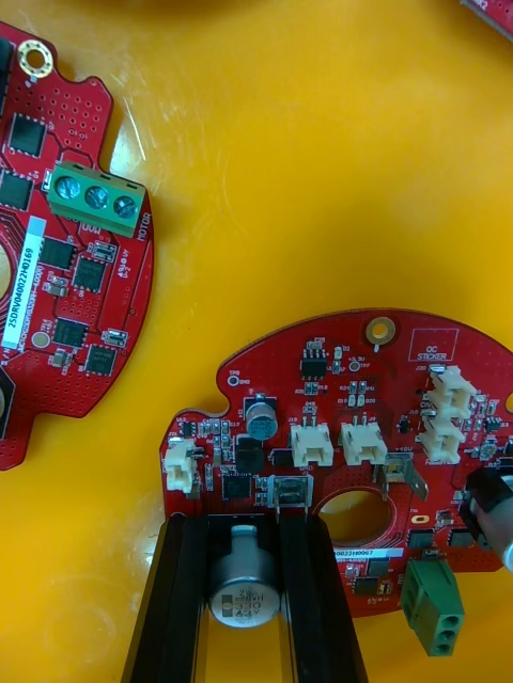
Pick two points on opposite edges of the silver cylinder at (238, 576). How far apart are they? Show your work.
Physical size ~ 1.3 cm
Edges: (211, 576), (275, 576)
Size in pixels = 275 - 211 = 64 px
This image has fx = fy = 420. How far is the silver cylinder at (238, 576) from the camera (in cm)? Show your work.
Depth = focal length * physical size / size in pixels = 420 * 1.3 / 64 = 8.5 cm
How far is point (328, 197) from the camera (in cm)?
9.3
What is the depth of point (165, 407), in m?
0.10
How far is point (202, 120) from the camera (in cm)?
8.7
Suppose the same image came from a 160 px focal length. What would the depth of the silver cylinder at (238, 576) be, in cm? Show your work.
Depth = focal length * physical size / size in pixels = 160 * 1.3 / 64 = 3.2 cm
